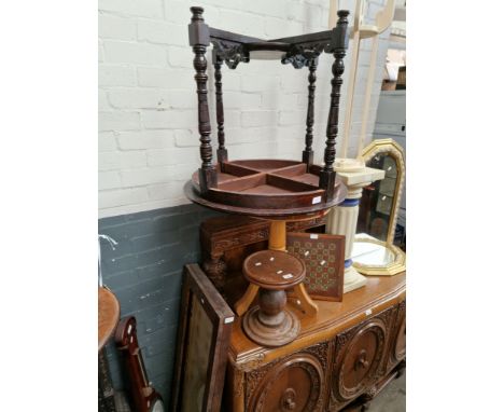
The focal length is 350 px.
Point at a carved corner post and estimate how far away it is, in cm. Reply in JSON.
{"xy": [334, 103], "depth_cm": 118.1}
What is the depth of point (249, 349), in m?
1.394
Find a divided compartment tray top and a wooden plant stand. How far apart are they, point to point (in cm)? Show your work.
Divided compartment tray top: pixel (266, 184), depth ≈ 139.9 cm
Wooden plant stand: pixel (273, 297), depth ≈ 136.5 cm
Difference across the image ≈ 43.6 cm
Depth difference = 139.9 - 136.5 = 3.4 cm
Distance = √(difference across the image² + depth difference²) = √(43.6² + 3.4²) = 43.7 cm
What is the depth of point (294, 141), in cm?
189.5
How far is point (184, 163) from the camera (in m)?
1.596
